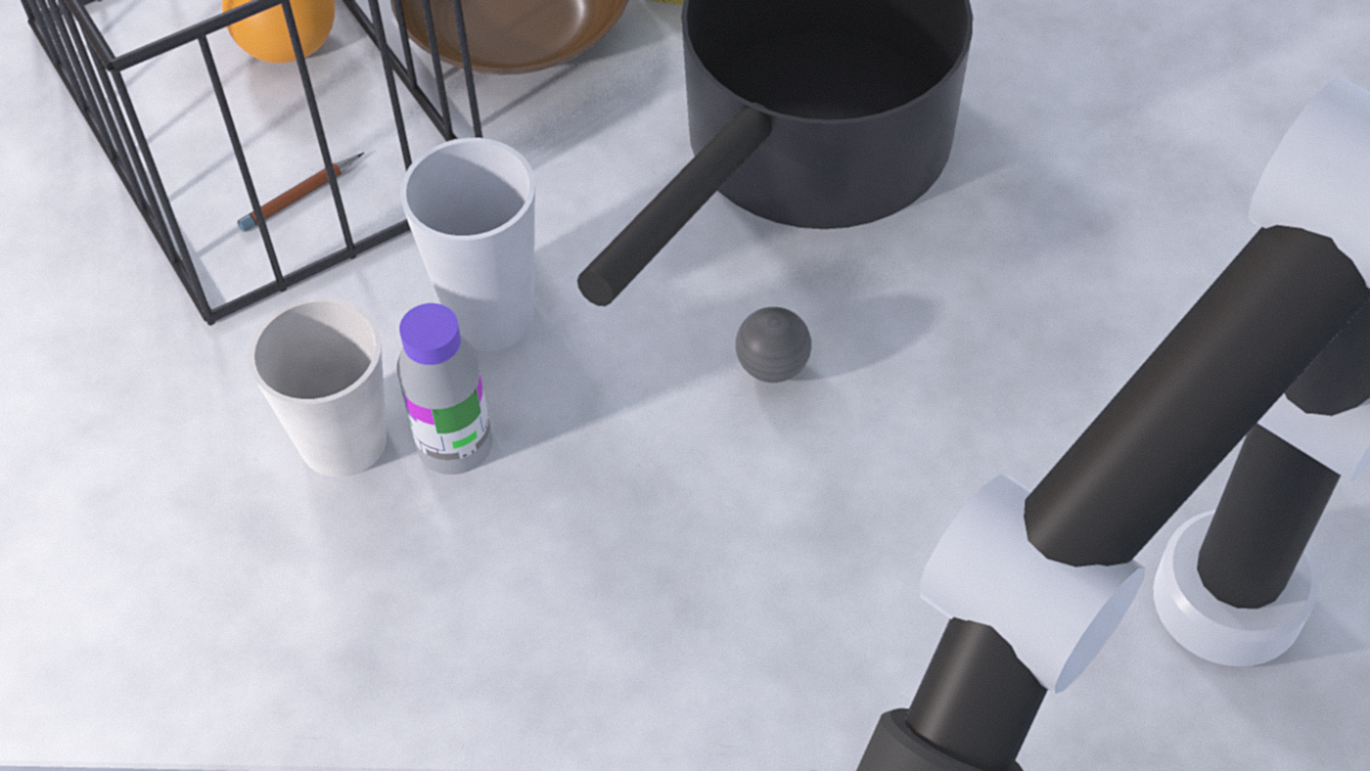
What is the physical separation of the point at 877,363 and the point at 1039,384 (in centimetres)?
9.2

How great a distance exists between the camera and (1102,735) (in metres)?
0.94

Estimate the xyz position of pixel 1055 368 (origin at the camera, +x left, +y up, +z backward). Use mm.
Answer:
(-210, 10, -1065)

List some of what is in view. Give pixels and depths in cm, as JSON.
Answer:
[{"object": "ball", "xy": [773, 344], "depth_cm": 103.1}, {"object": "bottle", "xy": [442, 390], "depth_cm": 97.0}]

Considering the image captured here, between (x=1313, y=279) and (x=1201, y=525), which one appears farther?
(x=1201, y=525)

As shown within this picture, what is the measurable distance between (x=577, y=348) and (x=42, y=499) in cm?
30.6

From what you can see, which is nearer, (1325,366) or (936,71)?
(1325,366)

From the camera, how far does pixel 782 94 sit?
1.19 m

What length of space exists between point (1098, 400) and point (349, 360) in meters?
0.42

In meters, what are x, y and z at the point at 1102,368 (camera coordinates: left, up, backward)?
(-0.236, 0.010, -1.064)

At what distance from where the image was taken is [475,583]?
3.261 ft

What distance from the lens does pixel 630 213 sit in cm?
113.7

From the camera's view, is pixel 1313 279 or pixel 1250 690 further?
pixel 1250 690

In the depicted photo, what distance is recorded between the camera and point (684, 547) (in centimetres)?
100.4

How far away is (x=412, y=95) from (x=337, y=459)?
11.23 inches

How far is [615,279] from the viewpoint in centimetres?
95.5

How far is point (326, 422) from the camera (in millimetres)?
976

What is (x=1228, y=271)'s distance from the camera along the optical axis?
0.67 m
